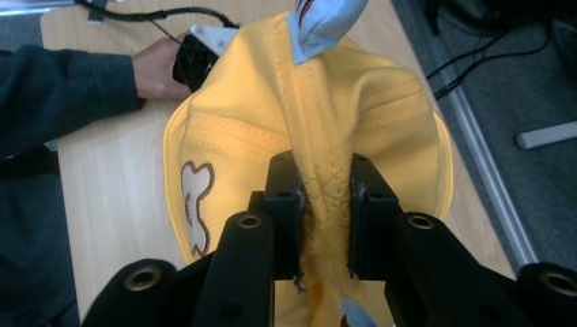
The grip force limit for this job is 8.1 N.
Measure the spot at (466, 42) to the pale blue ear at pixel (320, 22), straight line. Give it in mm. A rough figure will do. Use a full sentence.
Going straight from the spot at (466, 42) to the pale blue ear at pixel (320, 22) covers 1612 mm.
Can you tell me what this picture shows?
Black gripper jaws pinch a yellow fabric item with a brown-outlined patch and pale blue parts on a light wooden table, while a person's hand holds a black device nearby.
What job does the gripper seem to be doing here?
It seems to be gripping and handling a soft fabric item on a table.
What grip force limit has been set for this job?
8.1 N
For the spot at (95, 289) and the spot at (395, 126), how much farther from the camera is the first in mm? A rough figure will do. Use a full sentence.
The depth gap between the spot at (395, 126) and the farther spot at (95, 289) is 243 mm.
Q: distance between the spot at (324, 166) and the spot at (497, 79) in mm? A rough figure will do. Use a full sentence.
The straight-line distance between the spot at (324, 166) and the spot at (497, 79) is 1616 mm.
